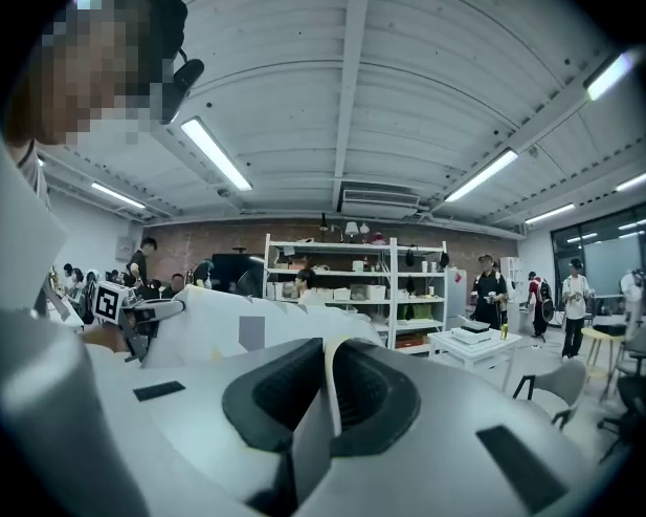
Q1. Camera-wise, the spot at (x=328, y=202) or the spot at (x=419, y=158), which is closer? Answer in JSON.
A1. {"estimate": "spot at (x=419, y=158)"}

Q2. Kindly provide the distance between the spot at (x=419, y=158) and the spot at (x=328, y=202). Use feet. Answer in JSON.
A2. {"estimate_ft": 5.9}

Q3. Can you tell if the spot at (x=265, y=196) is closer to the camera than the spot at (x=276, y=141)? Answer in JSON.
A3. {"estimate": false}

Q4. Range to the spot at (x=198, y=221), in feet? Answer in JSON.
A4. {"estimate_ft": 10.4}

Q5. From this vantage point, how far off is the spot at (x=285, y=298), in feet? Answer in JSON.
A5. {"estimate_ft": 7.5}

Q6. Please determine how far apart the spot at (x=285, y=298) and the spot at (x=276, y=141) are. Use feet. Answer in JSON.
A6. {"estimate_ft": 6.9}

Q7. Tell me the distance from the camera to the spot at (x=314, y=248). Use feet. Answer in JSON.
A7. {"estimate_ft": 8.3}

